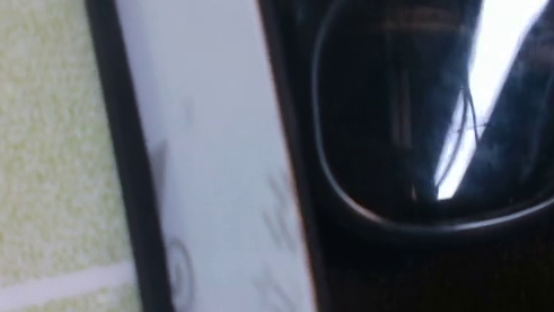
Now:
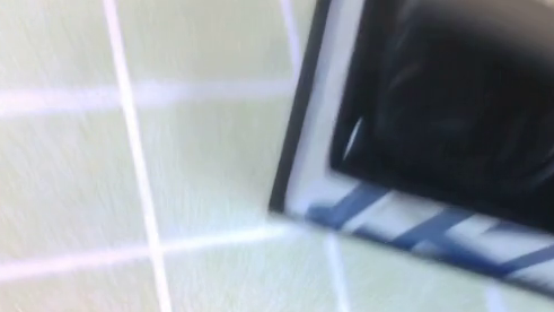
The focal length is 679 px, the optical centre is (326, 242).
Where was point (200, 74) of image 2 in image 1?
out of view
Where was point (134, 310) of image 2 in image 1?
out of view
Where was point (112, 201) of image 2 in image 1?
out of view
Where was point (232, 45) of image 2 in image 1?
out of view
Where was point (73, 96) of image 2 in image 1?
out of view
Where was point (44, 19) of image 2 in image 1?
out of view
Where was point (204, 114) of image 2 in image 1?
out of view
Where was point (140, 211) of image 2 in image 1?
out of view
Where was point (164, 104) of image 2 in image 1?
out of view
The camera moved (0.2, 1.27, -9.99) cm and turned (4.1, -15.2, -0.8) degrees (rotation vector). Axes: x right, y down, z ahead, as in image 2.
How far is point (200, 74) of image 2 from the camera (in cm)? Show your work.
Same point in image 1: out of view, so can't triangulate
Depth ≈ 19.4 cm
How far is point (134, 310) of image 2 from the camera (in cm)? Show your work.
Same point in image 1: out of view, so can't triangulate
Depth ≈ 17.7 cm
